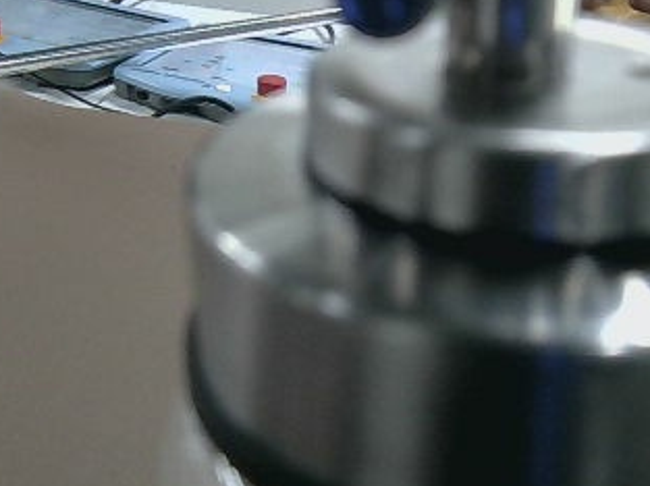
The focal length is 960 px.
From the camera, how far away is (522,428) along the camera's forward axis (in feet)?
0.814

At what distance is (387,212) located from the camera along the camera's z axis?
28.0cm

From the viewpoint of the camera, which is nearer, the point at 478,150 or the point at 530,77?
the point at 478,150

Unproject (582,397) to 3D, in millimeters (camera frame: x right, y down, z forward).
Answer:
(67, 40, 248)

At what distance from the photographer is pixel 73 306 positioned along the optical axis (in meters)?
0.446

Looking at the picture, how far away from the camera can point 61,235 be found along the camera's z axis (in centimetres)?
50.6

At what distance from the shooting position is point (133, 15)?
1.124 m

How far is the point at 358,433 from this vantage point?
25.6cm

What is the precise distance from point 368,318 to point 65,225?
12.08 inches

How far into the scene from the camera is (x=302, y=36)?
1125mm

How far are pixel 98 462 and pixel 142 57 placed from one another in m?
0.717

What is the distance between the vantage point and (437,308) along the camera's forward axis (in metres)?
0.249

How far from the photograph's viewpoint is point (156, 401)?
389 millimetres

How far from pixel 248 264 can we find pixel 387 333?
0.172 feet

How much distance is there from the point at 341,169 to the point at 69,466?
0.155 meters

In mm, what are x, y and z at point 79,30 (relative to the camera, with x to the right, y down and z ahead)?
(-267, -233, 1064)

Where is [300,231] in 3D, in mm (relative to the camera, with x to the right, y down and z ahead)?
(-7, -3, 284)

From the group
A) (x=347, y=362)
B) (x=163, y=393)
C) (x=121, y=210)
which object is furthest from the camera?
(x=121, y=210)

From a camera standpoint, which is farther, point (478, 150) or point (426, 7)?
point (478, 150)

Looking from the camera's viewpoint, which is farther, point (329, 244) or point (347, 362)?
point (329, 244)

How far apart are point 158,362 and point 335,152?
0.163 m

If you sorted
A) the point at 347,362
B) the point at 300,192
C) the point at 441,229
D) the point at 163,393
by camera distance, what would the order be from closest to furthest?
the point at 347,362 → the point at 441,229 → the point at 300,192 → the point at 163,393

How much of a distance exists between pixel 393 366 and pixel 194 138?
418 mm
